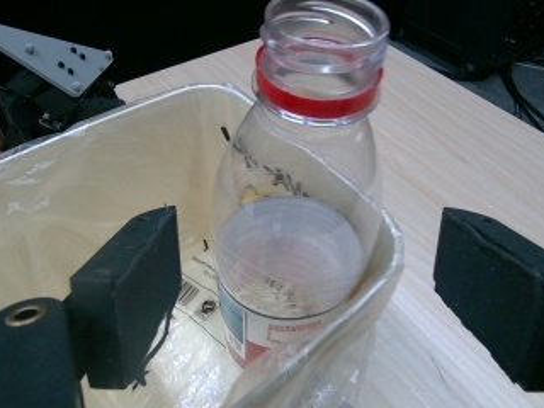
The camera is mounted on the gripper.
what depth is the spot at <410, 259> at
30.9 centimeters

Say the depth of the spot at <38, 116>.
29.4 centimeters

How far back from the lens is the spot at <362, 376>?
24.5 centimeters

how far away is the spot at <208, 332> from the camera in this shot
26.2 centimeters

